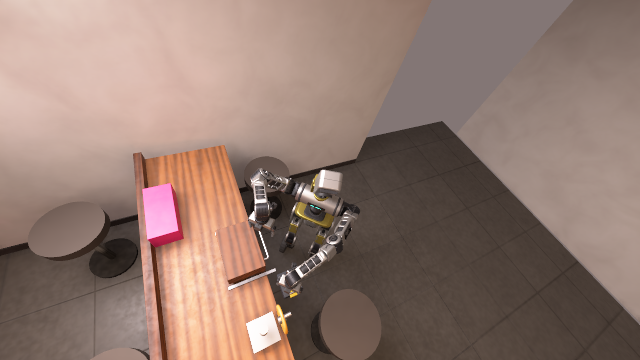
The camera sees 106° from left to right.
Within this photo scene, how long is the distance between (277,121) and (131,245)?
5.964ft

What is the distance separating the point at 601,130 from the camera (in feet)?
9.15

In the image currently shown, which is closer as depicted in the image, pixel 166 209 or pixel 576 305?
pixel 166 209

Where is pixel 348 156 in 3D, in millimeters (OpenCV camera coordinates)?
(386, -319, 3296)

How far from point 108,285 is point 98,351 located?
1.613 feet

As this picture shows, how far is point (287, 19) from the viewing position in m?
1.56

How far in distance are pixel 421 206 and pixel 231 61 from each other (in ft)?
9.22

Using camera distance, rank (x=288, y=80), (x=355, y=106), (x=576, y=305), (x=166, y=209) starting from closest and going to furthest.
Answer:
(x=166, y=209)
(x=288, y=80)
(x=355, y=106)
(x=576, y=305)

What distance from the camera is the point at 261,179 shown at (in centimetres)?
121.3

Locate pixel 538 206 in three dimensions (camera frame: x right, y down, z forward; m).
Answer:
(3.170, 0.384, 3.528)

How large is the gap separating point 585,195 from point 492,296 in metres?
1.81

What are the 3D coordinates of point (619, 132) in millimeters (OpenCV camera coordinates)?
(3291, -522, 2672)

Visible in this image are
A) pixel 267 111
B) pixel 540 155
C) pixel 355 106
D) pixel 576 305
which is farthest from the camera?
pixel 540 155

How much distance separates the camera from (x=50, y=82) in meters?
1.30

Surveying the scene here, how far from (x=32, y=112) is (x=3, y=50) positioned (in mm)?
361

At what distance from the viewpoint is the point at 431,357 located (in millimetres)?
2270

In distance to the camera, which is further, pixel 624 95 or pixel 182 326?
pixel 624 95

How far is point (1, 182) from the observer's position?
1614 mm

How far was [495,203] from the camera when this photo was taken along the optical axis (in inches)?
140.64

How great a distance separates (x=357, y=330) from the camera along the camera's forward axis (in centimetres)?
167.8

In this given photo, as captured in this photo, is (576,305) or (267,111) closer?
(267,111)

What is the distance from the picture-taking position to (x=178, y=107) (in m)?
1.72

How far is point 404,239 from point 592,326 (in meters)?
2.27
